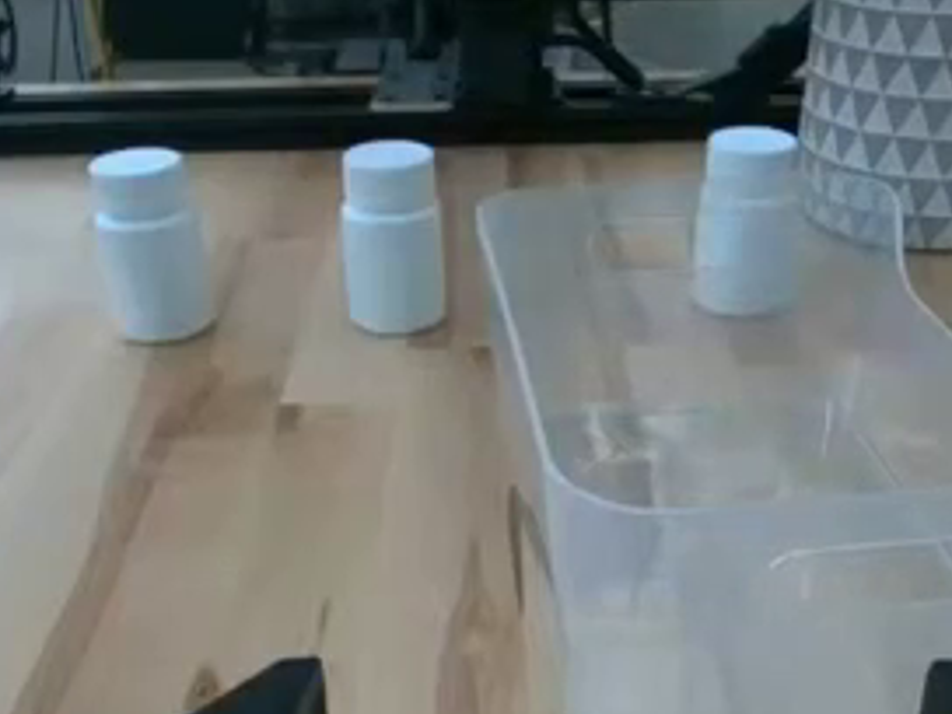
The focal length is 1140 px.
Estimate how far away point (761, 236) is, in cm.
43.7
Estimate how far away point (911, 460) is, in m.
0.391
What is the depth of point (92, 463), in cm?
41.7
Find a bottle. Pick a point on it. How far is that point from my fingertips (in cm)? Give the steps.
Where the fingertips would meet: pixel (633, 710), depth: about 11.0 cm
Bottle: pixel (390, 215), depth: about 47.3 cm
Forward = object depth - fingertip depth = 47.3 - 11.0 = 36.3 cm
Right of the fingertips: about -6.7 cm
Down from the fingertips: about -14.3 cm
Distance = sqrt(forward^2 + right^2 + down^2) = sqrt(36.3^2 + (-6.7)^2 + (-14.3)^2) = 39.6 cm
